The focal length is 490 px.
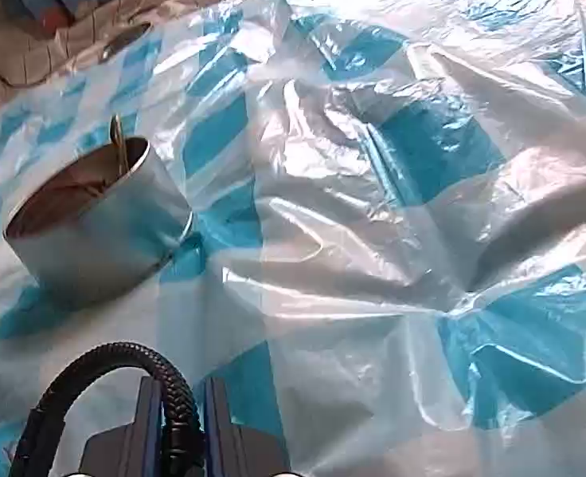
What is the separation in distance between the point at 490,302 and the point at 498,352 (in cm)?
2.4

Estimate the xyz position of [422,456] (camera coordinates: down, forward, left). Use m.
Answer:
(0.052, 0.110, -0.034)

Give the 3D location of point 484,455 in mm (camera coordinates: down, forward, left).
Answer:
(50, 104, -49)

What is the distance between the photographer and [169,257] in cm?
23.7

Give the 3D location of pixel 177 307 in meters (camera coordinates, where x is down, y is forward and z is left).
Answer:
(0.029, 0.202, 0.049)

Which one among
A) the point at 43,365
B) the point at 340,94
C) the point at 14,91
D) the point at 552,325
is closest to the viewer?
the point at 552,325

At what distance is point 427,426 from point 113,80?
0.563 meters

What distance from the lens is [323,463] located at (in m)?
0.121

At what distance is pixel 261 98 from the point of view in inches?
12.27

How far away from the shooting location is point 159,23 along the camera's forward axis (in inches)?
27.18

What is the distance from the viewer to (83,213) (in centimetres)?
21.6

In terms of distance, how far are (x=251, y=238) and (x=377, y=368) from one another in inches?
3.68

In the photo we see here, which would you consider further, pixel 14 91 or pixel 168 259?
pixel 14 91

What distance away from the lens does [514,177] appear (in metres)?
0.181

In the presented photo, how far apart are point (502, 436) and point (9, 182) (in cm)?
44.3

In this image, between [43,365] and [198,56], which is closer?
[43,365]

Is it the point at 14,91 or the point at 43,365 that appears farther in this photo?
the point at 14,91

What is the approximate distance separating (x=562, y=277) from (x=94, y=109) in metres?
0.506

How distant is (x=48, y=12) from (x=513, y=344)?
990 millimetres

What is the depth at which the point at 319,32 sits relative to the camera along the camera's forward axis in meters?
0.360

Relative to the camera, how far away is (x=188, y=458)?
0.336 feet

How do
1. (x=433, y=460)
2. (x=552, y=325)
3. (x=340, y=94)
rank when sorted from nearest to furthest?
(x=433, y=460), (x=552, y=325), (x=340, y=94)

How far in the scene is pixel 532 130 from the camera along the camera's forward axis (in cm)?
19.0
